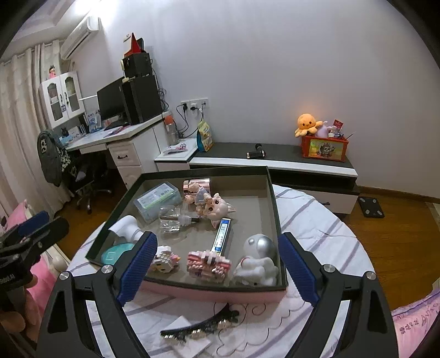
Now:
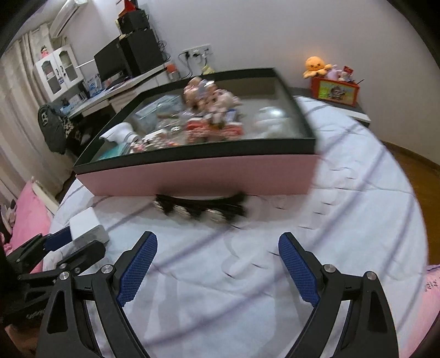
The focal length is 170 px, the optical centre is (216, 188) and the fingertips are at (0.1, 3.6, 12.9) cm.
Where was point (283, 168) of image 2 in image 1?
[260, 298]
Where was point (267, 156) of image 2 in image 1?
[248, 293]
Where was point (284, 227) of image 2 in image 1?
[258, 327]
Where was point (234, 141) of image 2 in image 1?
[222, 287]
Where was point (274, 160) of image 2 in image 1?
[253, 296]
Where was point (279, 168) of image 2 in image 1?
[257, 298]
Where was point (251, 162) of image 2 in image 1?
[236, 296]
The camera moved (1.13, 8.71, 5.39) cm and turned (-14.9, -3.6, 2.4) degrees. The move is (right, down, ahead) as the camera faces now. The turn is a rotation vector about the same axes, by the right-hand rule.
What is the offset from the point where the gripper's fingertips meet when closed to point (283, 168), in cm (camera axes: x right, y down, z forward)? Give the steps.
Same point in image 1: (260, 298)
Lens distortion: too large to triangulate
Depth by eye ≈ 11.8 cm
Right of the camera ≈ 5.0 cm
Down from the camera ≈ -1.5 cm
Offset = (right, down, depth) - fingertips = (5.0, -1.5, 11.8) - (0.1, 3.6, 12.9) = (4.9, -5.1, -1.1) cm
If I closed now, would that point be between the fingertips? no
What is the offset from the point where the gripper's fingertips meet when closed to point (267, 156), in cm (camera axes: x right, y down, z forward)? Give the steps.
Same point in image 1: (248, 293)
Lens distortion: too large to triangulate
Depth by eye ≈ 11.2 cm
Right of the camera ≈ 3.5 cm
Down from the camera ≈ -2.2 cm
Offset = (right, down, depth) - fingertips = (3.5, -2.2, 11.2) - (0.1, 3.6, 12.9) = (3.4, -5.8, -1.7) cm
If I closed now, would that point be between the fingertips? no
